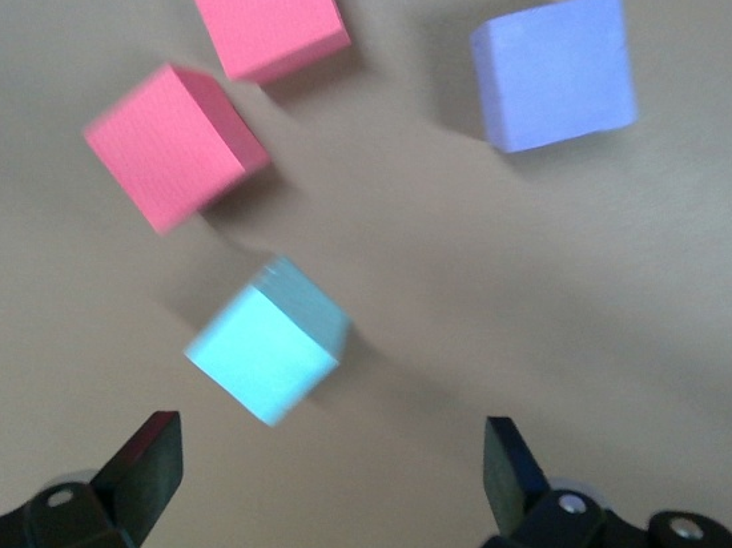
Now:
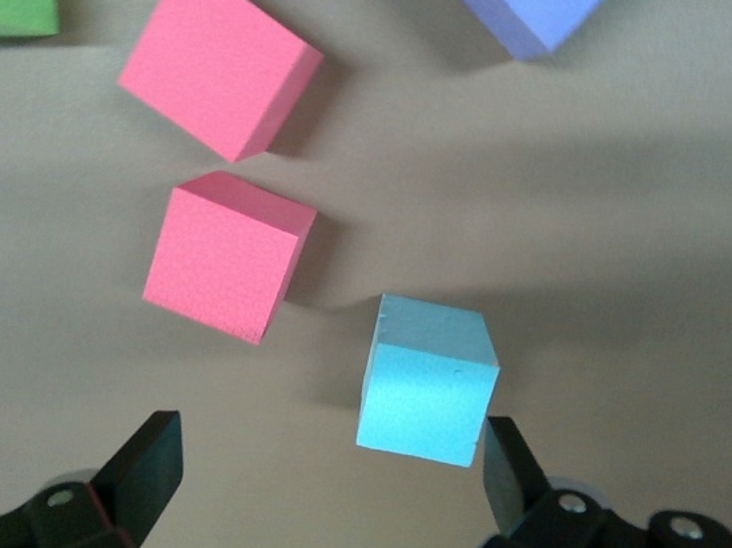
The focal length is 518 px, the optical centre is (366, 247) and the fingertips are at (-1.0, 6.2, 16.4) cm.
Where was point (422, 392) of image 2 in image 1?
[264, 344]
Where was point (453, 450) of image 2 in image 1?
[264, 406]
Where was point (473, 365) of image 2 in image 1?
[318, 348]
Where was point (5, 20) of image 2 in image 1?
out of view
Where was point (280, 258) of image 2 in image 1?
[218, 175]
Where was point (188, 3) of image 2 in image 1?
out of view
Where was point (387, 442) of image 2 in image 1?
[214, 368]
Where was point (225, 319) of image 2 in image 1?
[144, 198]
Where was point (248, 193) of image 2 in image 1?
[223, 108]
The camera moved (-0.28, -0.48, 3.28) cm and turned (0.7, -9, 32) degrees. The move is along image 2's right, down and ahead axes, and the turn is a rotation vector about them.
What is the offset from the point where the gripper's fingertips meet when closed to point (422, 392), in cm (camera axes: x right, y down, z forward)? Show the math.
Match in image 1: (264, 344)
Lens distortion: small
Without the rotation = (264, 344) rotated by (-0.7, 9, -32) degrees = (410, 366)
Shift in y = 366 - 392 = -26 px
Pixels from centre = 366 - 247 = 119 px
Depth = (focal length * move down - pixels from centre * move ahead) / shift = (518 * (-0.48) - 119 * 3.28) / (-26) = (-248.64 - 390.32) / (-26) = -638.96 / (-26) = 24.6 cm
Right of the camera = (x - centre x) * depth / focal length = (422 - 366) * 24.6 / 518 = 2.7 cm
Down from the camera = (y - centre y) * depth / focal length = (392 - 247) * 24.6 / 518 = 6.9 cm
From the fingertips = (right, down, depth) - fingertips = (2.7, 6.9, 24.6) - (-1.0, 6.2, 16.4) = (3.7, 0.7, 8.2) cm
Between the fingers? no
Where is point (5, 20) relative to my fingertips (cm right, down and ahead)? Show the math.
Match in image 1: out of view, so can't triangulate
Estimated depth: about 23.4 cm
Right of the camera: about -16.5 cm
Down from the camera: about -10.4 cm
From the fingertips = (right, down, depth) - fingertips = (-16.5, -10.4, 23.4) - (-1.0, 6.2, 16.4) = (-15.5, -16.6, 7.0) cm
Between the fingers? no
